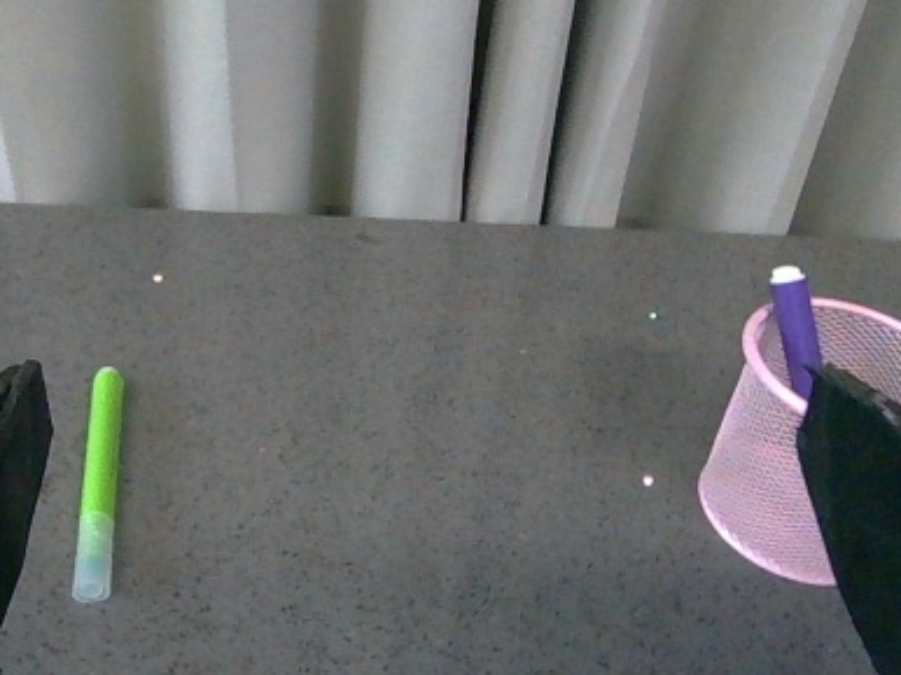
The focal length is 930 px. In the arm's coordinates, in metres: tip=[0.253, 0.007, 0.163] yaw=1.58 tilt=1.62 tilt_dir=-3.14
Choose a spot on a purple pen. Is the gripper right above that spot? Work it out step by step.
Purple pen: at (790, 286)
Going straight down, the gripper lands: below the picture
Offset right in the picture ≈ 0.199 m
Offset up in the picture ≈ 0.265 m
Picture right, in the arm's axes = (cos(yaw), sin(yaw)) = (cos(1.58), sin(1.58)) = (-0.009, 1.000)
Picture up, in the arm's axes = (-sin(yaw), cos(yaw)) = (-1.000, -0.009)
Move = offset right × picture right + offset up × picture up = 0.199 × (-0.009, 1.000) + 0.265 × (-1.000, -0.009) = (-0.267, 0.197) m
New position = tip + move = (0.253, 0.007) + (-0.267, 0.197) = (-0.014, 0.204) m
Length of the move = √((-0.267)² + 0.197²) = 0.332 m
Lined up (within 0.02 m)? 0.332 ≥ 0.02, so no
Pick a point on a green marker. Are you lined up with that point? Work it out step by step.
Green marker: at (101, 468)
Going straight down, the gripper lands: below the picture
Offset right in the picture ≈ -0.109 m
Offset up in the picture ≈ 0.253 m
Picture right, in the arm's axes = (cos(yaw), sin(yaw)) = (cos(1.58), sin(1.58)) = (-0.009, 1.000)
Picture up, in the arm's axes = (-sin(yaw), cos(yaw)) = (-1.000, -0.009)
Move = offset right × picture right + offset up × picture up = -0.109 × (-0.009, 1.000) + 0.253 × (-1.000, -0.009) = (-0.252, -0.111) m
New position = tip + move = (0.253, 0.007) + (-0.252, -0.111) = (0.001, -0.104) m
Length of the move = √((-0.252)² + (-0.111)²) = 0.275 m
Lined up (within 0.02 m)? 0.275 ≥ 0.02, so no
